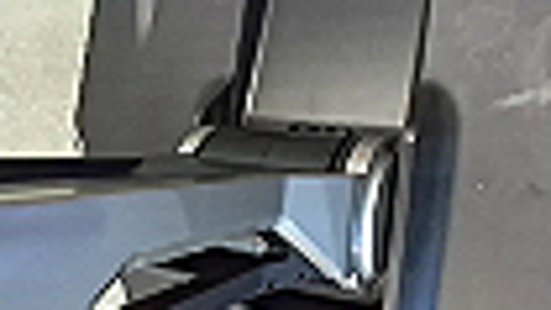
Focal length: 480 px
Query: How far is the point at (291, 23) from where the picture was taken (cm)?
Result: 51.7
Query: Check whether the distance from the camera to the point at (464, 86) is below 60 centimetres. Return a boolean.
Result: true
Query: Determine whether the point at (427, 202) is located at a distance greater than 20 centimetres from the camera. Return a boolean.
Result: true
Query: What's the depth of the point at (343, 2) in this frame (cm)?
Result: 49.5
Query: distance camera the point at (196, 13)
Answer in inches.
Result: 21.0
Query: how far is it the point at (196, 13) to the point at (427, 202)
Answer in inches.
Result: 12.8
